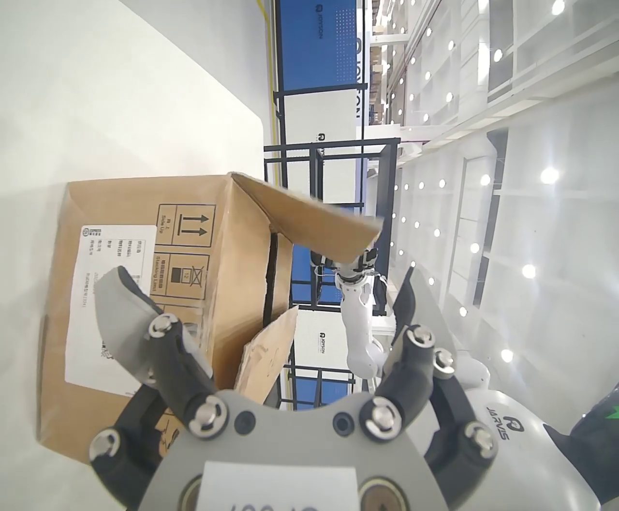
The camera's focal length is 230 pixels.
How far does the point at [169, 35] sit from the point at [448, 452]?
Options: 172.0 cm | 88.6 cm | 45.6 cm

172.0 cm

If you stretched a string from the point at [54, 408] straight to the point at [526, 40], how long would it be?
Options: 1128.0 cm | 268.5 cm | 2311.8 cm | 550.4 cm

550.4 cm

The point at [448, 452] or the point at [169, 35]: which one is nearer the camera?
Options: the point at [169, 35] | the point at [448, 452]

the point at [448, 452]

Measure the straight-line distance from the point at [462, 235] to the point at [111, 446].
Options: 337.9 cm | 595.8 cm

595.8 cm

For this photo, is the point at [54, 408] or the point at [338, 83] closer to the camera?
Options: the point at [338, 83] | the point at [54, 408]

the point at [54, 408]

Say the depth of the point at [462, 235].
Options: 478.7 cm | 240.0 cm | 954.8 cm

478.7 cm

What distance separates the point at [526, 40] from the camera?
Options: 157.5 cm | 282.9 cm

282.9 cm

Give the depth of the point at [111, 446] relative to the camera.
Options: 46.2 cm | 6.0 cm | 23.4 cm | 11.9 cm

6.0 cm

